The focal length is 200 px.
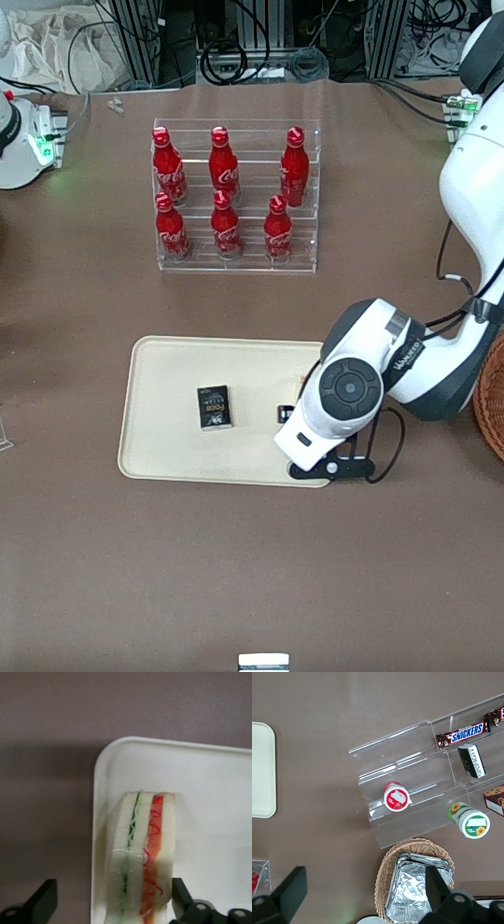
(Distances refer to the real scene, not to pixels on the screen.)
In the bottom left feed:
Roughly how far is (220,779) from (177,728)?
0.06 metres

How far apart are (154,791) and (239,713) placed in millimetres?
105

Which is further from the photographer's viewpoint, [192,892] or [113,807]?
[192,892]

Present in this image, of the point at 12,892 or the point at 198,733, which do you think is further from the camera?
the point at 12,892

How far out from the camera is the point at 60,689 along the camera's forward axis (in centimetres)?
18.0

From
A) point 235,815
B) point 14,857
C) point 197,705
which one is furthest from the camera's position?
point 14,857

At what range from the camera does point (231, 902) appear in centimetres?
22.9

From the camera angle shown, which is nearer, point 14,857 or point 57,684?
point 57,684

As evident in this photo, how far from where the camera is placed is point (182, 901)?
11.1 centimetres

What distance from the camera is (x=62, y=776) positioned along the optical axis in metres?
0.20

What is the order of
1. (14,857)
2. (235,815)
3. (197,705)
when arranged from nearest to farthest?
(197,705) → (235,815) → (14,857)

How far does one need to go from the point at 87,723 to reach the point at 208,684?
11.2cm

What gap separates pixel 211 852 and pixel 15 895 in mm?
224

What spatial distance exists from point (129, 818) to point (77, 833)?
7.5cm

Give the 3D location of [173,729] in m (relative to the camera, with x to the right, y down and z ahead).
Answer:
(0.044, -0.063, 0.184)

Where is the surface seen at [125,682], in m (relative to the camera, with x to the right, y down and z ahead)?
(0.000, -0.099, 0.176)

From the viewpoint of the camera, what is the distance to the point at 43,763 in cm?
19.8

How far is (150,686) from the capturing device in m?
0.18

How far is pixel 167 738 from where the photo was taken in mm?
186

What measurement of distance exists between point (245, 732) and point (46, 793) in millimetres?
198

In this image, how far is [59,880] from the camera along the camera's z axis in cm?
23.2

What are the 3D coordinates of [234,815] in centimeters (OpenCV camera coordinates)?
(11.2, 1.8, 20.1)

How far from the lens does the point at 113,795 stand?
0.20m
